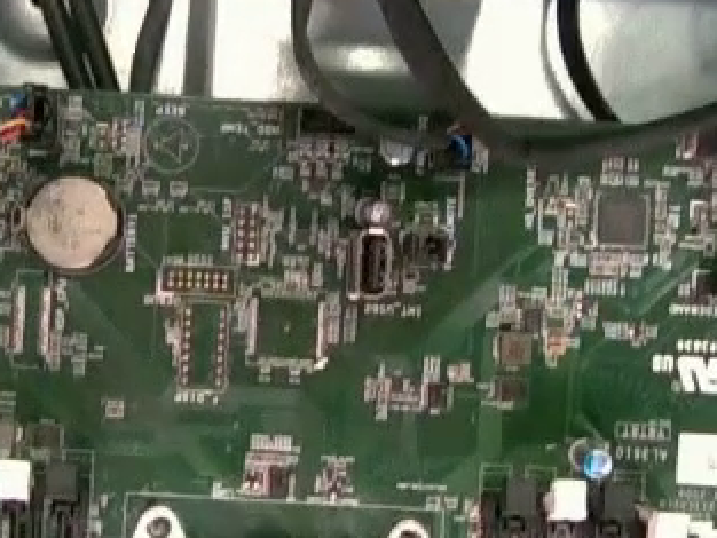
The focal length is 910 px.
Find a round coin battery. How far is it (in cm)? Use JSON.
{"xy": [67, 220], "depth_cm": 19.8}
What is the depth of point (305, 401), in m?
0.205
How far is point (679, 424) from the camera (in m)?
0.206
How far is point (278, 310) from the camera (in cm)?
20.5
